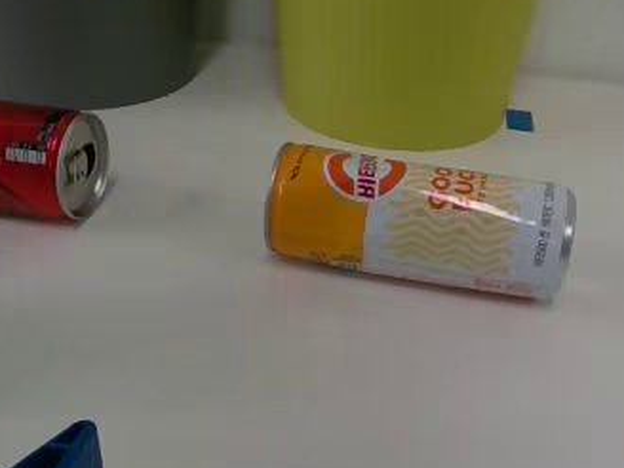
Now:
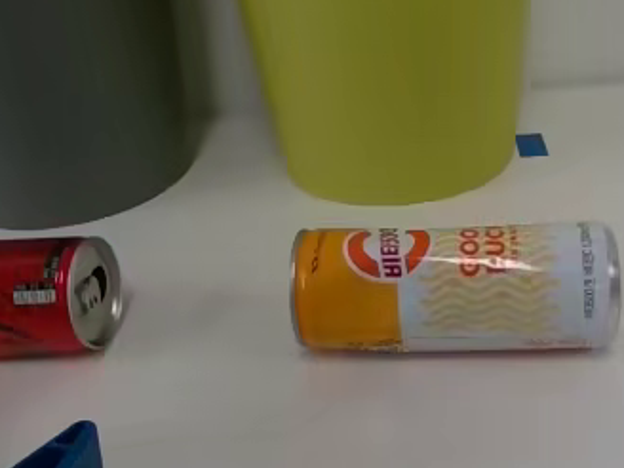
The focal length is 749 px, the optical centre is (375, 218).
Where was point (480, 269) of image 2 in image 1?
[446, 204]
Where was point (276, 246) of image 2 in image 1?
[261, 163]
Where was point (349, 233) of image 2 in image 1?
[331, 152]
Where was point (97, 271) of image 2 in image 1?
[88, 147]
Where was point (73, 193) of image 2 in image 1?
[75, 79]
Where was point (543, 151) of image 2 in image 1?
[530, 127]
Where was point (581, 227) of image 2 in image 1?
[547, 185]
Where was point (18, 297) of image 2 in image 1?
[10, 153]
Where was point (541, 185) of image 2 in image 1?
[521, 155]
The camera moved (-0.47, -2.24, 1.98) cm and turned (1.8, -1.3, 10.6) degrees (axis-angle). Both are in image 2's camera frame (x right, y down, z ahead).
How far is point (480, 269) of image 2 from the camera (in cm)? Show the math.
In image 1: (446, 204)
Lens distortion: small
Corrected for the turn = (446, 204) rotated by (-1.8, 1.3, -10.6) degrees = (461, 213)
Disparity in y = 213 - 269 = -56 px
Pixels from centre = 213 - 218 = -5 px
Depth = (focal length * move down - pixels from centre * move ahead) / disparity = (749 * (-2.24) - (-5) * 1.98) / (-56) = (-1677.76 - (-9.9)) / (-56) = -1667.86 / (-56) = 29.8 cm
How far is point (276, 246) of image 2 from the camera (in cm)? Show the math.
In image 1: (261, 163)
Lens distortion: small
Corrected for the turn = (261, 163) rotated by (-1.8, 1.3, -10.6) degrees = (272, 207)
Disparity in y = 207 - 246 = -39 px
Pixels from centre = 207 - 218 = -11 px
Depth = (focal length * move down - pixels from centre * move ahead) / disparity = (749 * (-2.24) - (-11) * 1.98) / (-39) = (-1677.76 - (-21.78)) / (-39) = -1655.98 / (-39) = 42.5 cm
